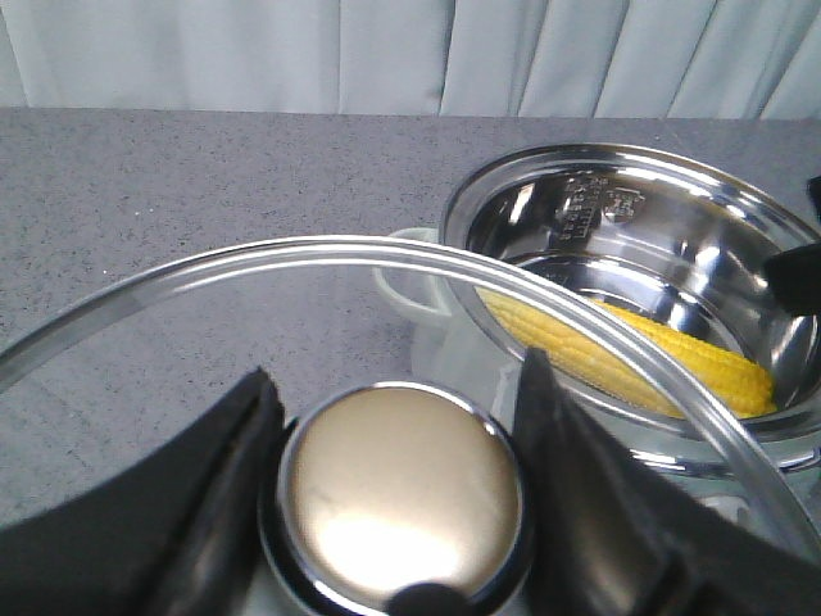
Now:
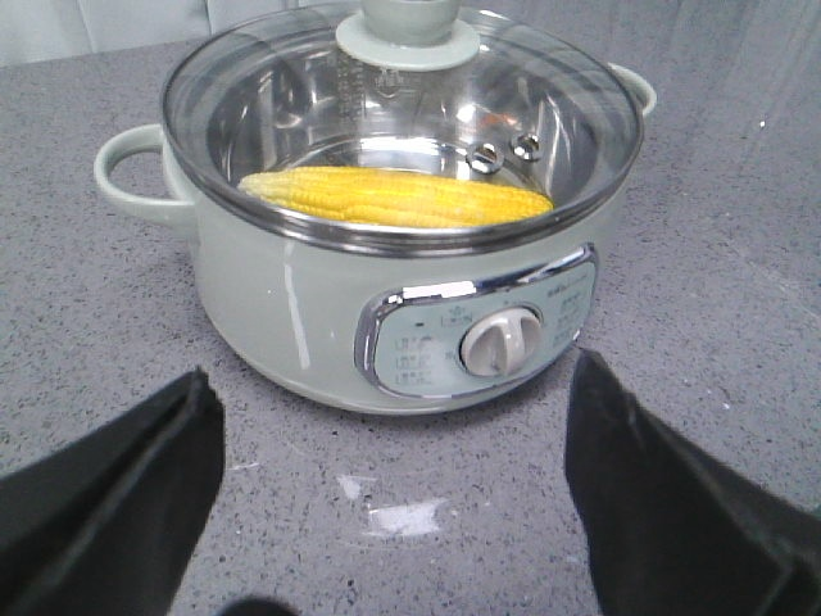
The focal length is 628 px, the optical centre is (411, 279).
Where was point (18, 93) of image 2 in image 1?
[274, 139]
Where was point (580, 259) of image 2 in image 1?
[811, 465]
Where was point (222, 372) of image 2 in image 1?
hidden
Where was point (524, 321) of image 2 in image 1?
[740, 510]
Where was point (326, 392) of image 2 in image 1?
hidden
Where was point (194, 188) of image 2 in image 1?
[457, 303]
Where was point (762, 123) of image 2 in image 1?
out of view
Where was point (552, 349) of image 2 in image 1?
hidden
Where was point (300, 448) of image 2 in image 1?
hidden
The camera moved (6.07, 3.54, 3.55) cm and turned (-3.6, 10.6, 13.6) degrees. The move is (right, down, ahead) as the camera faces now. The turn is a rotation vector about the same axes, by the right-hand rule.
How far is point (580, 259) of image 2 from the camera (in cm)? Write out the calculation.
Match in image 1: (811, 465)
Lens distortion: small
Corrected for the turn = (811, 465) rotated by (3.6, -10.6, -13.6) degrees = (684, 332)
Shift in x = 684 - 580 = 104 px
Pixels from centre = 684 - 411 = 273 px
Depth = (focal length * move right - pixels from centre * move ahead) / shift = (628 * 6.07 - 273 * 3.55) / 104 = (3811.96 - 969.15) / 104 = 2842.81 / 104 = 27.3 cm
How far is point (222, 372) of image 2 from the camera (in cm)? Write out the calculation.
Match in image 1: hidden, so can't triangulate
Depth by eye ≈ 36.4 cm
